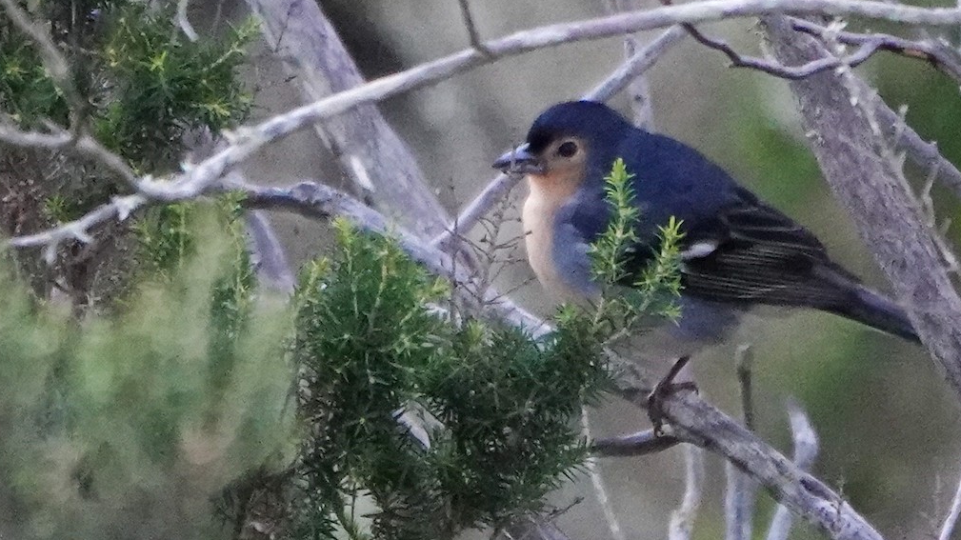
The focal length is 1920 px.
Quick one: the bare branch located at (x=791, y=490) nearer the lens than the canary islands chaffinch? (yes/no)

yes

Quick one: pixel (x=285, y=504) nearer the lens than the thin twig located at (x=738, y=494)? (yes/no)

yes

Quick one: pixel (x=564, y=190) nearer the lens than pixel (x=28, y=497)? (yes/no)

no

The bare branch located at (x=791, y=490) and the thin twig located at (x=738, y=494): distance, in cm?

About 12.6 centimetres apart.

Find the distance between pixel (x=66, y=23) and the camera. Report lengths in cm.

52.8 centimetres from the camera.

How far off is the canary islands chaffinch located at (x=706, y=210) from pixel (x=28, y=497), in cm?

Estimated: 29.7 centimetres.

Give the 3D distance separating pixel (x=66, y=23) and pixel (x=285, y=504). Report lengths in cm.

Straight line: 15.1 centimetres.

